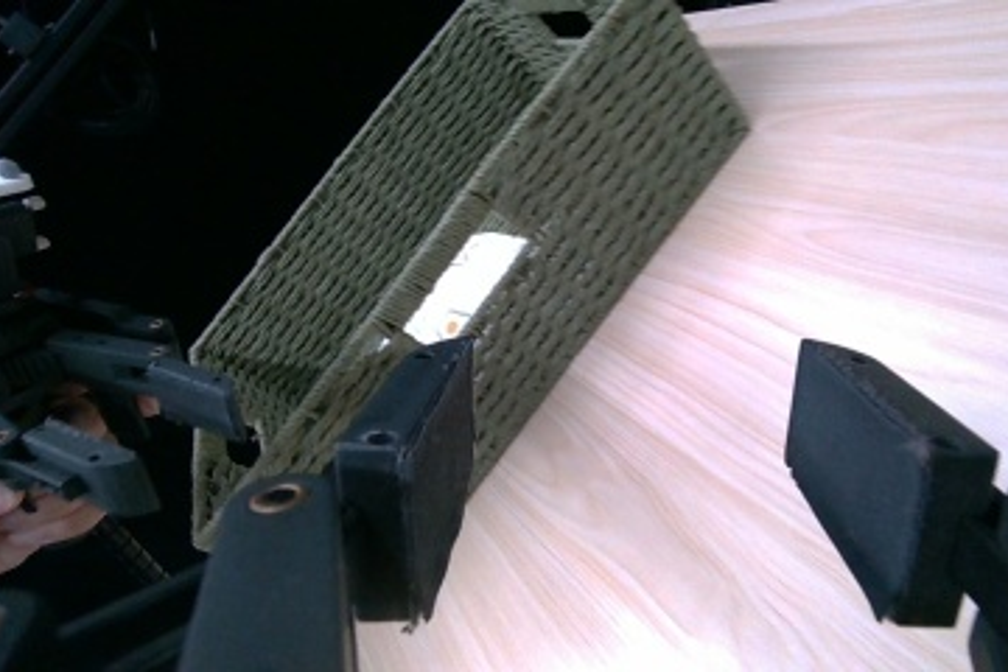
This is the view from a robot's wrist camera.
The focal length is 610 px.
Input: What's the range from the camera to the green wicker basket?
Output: roughly 33 centimeters
